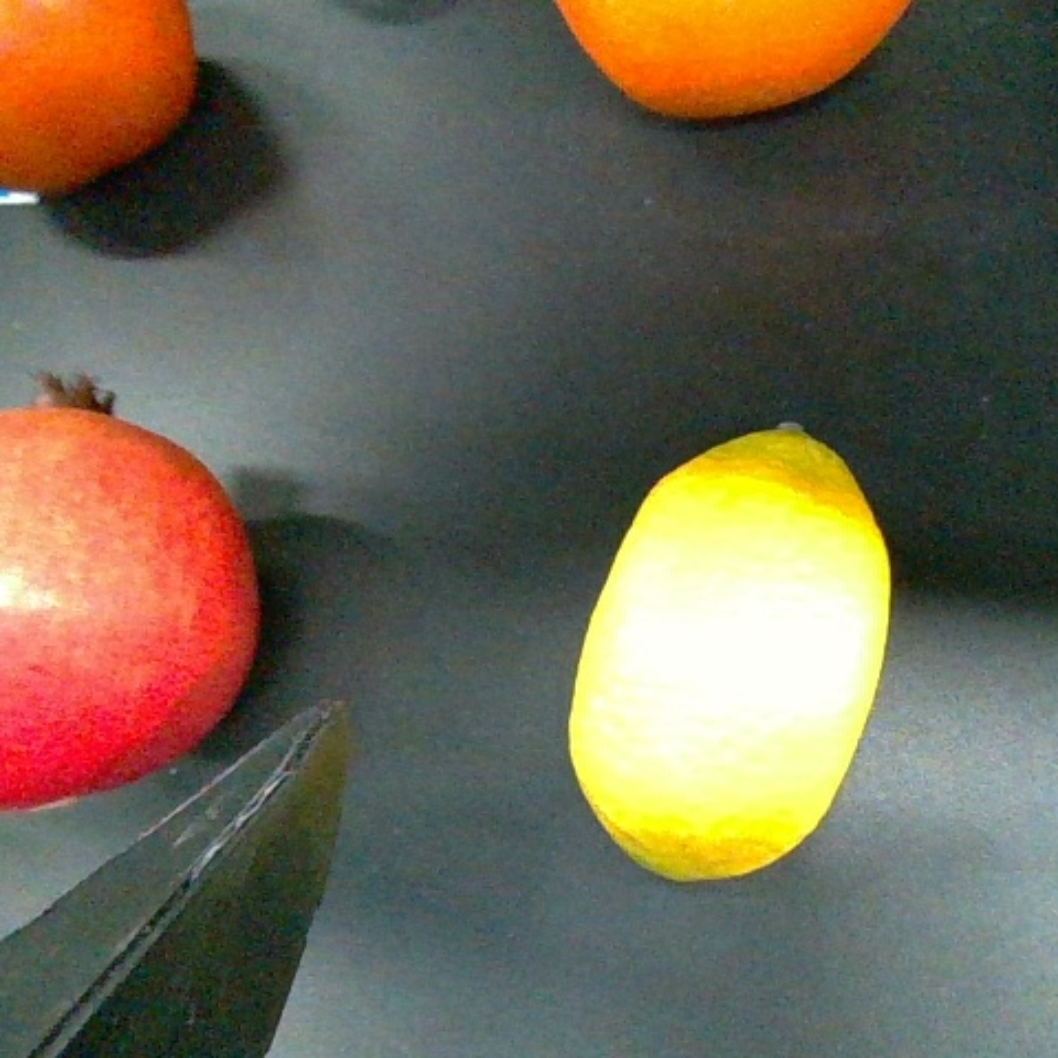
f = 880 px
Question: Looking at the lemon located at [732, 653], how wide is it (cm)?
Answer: 4.9 centimetres

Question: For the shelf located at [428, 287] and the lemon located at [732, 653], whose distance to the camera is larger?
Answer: the shelf

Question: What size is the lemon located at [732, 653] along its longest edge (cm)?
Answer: 8.2 centimetres

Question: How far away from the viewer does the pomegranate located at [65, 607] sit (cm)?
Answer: 14.7 centimetres

